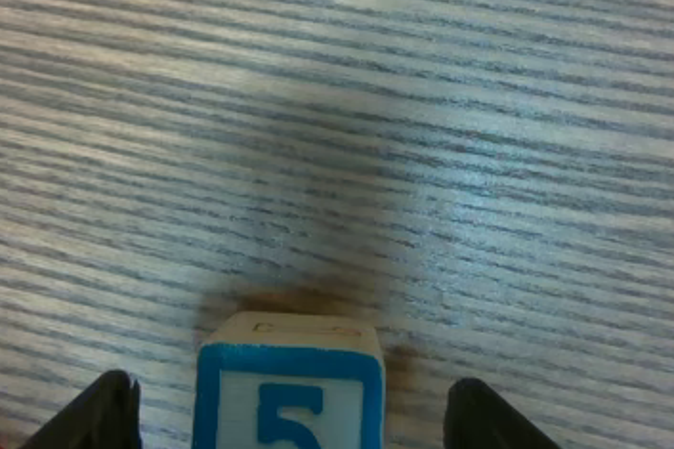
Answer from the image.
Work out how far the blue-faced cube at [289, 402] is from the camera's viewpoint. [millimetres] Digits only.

94

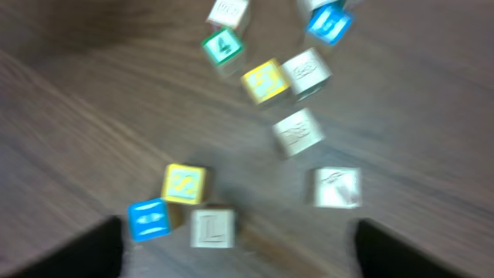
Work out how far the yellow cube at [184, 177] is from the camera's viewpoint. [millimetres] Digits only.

208

